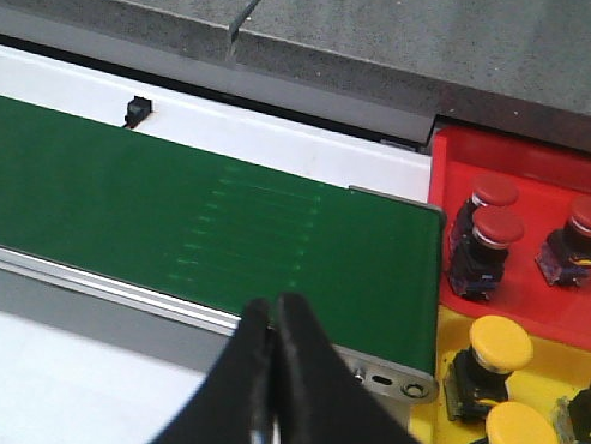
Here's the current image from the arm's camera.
estimated 3D distance, pixel 234,148 to pixel 560,381 = 0.351 meters
pixel 234,148-pixel 499,382 closer to camera = pixel 499,382
3D dist pixel 499,382 to pixel 248,79 = 0.398 meters
range to pixel 248,79 = 0.634 meters
pixel 271,215 z distance from camera = 0.436 meters
camera-to-pixel 522,191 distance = 0.613 meters
